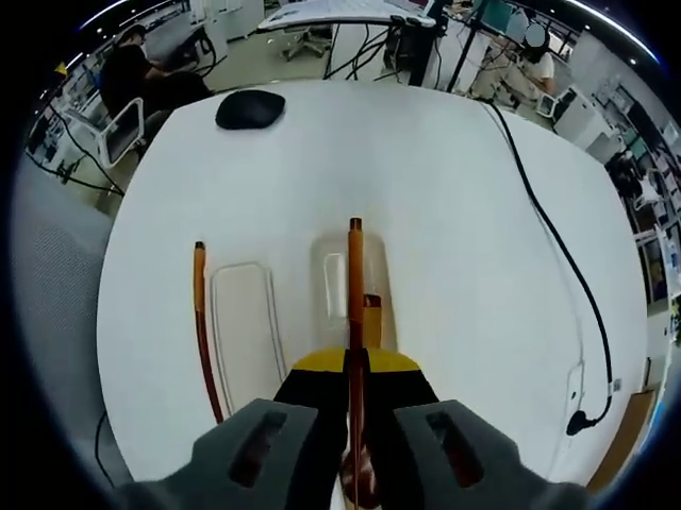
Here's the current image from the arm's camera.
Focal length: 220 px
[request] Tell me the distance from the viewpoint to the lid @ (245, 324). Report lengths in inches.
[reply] 5.8 inches
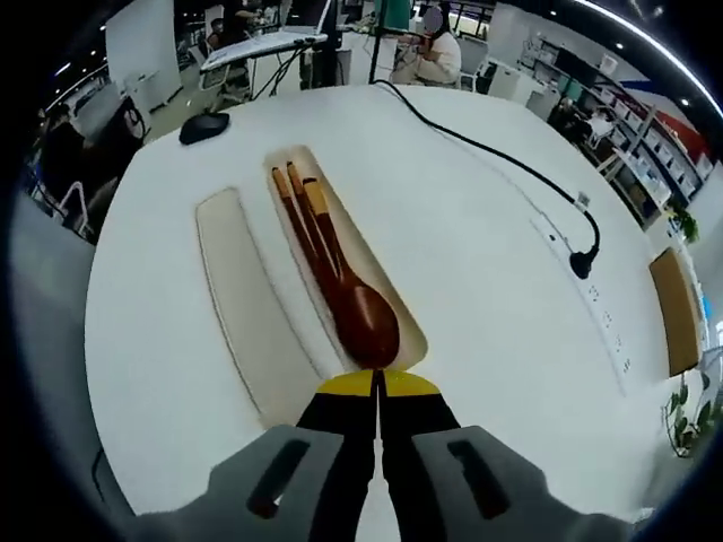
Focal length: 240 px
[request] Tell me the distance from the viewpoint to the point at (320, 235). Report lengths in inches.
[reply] 7.5 inches
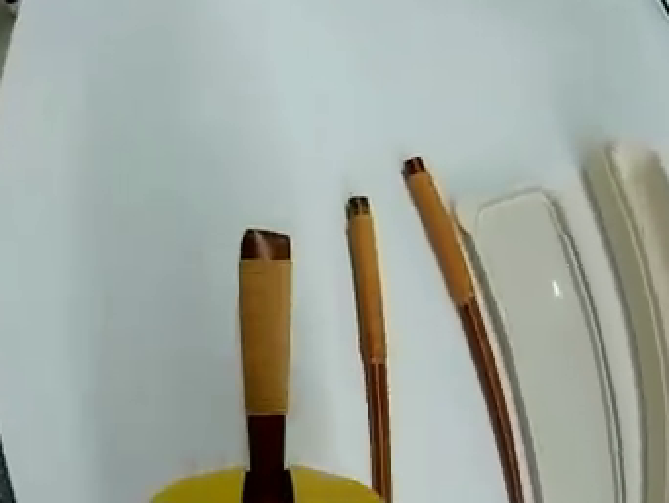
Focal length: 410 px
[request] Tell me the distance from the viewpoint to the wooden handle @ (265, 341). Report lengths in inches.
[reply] 4.7 inches
